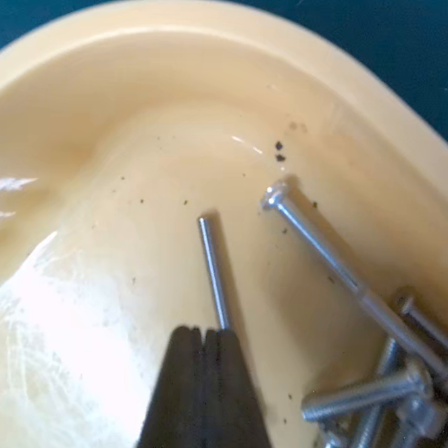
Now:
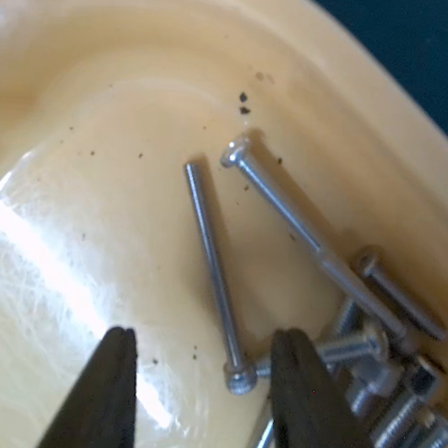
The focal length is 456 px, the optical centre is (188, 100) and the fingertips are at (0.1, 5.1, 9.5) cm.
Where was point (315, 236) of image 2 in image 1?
[353, 276]
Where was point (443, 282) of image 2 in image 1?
out of view
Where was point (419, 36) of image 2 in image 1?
[437, 86]
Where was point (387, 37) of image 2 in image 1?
[408, 87]
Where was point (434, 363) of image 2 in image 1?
out of view
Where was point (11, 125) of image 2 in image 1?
[71, 175]
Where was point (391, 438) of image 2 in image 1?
out of view
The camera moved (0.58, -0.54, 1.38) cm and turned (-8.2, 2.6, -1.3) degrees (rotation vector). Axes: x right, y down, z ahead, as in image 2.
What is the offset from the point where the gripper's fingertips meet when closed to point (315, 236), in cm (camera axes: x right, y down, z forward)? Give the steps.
In image 1: (353, 276)
Lens distortion: small, but non-square pixels can throw off triangulation
Depth ≈ 12.1 cm
Right of the camera ≈ 3.3 cm
Down from the camera ≈ 3.4 cm
Offset = (right, down, depth) - fingertips = (3.3, 3.4, 12.1) - (0.1, 5.1, 9.5) = (3.2, -1.7, 2.6) cm
If I closed now, would that point be between the fingertips? no
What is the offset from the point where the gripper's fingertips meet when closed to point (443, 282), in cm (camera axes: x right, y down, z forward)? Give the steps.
In image 1: out of view, so can't triangulate
Depth ≈ 11.6 cm
Right of the camera ≈ 6.5 cm
Down from the camera ≈ 4.3 cm
Offset = (right, down, depth) - fingertips = (6.5, 4.3, 11.6) - (0.1, 5.1, 9.5) = (6.4, -0.8, 2.1) cm
If I closed now, would that point be between the fingertips? no
